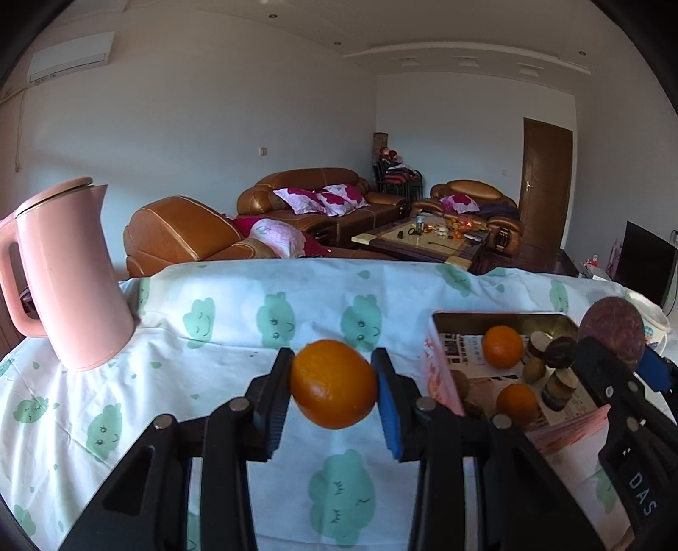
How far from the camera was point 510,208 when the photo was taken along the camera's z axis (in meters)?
2.784

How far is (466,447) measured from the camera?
0.198 feet

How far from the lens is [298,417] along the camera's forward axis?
0.187 m

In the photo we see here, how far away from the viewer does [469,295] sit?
0.844 feet

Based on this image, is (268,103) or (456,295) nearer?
(456,295)

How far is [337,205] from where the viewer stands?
257.2 cm

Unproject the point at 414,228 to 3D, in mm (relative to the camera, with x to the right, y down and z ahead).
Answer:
(653, -484, 1921)

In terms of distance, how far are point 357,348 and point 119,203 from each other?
2223 mm

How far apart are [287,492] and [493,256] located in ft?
11.132

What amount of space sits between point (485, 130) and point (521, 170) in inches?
32.87

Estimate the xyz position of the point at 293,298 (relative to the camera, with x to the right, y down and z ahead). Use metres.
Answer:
(-0.039, 0.009, 0.270)

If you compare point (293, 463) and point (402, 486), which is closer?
point (402, 486)

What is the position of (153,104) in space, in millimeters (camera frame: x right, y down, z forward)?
(-1477, -1546, 1342)

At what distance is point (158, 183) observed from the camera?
169.9cm

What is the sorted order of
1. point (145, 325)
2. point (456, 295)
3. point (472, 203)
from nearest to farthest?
point (456, 295), point (145, 325), point (472, 203)

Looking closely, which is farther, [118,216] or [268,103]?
[268,103]

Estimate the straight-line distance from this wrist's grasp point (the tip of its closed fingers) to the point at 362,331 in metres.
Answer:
0.143

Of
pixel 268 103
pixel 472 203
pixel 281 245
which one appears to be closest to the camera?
pixel 281 245

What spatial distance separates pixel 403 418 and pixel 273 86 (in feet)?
10.646

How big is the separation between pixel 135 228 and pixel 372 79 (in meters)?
4.527

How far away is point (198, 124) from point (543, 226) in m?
4.807

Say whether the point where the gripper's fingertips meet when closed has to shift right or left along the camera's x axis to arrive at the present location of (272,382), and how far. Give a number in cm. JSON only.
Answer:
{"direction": "left", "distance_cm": 2.1}

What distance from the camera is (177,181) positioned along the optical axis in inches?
72.42

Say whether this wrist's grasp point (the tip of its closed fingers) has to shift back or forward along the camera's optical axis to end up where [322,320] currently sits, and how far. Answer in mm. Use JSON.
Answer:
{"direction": "forward", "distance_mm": 138}

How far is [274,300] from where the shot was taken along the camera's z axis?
0.884 ft

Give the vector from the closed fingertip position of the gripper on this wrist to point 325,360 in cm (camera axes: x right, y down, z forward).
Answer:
(-0.2, -0.7, -3.2)

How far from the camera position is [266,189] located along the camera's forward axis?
2.377 m
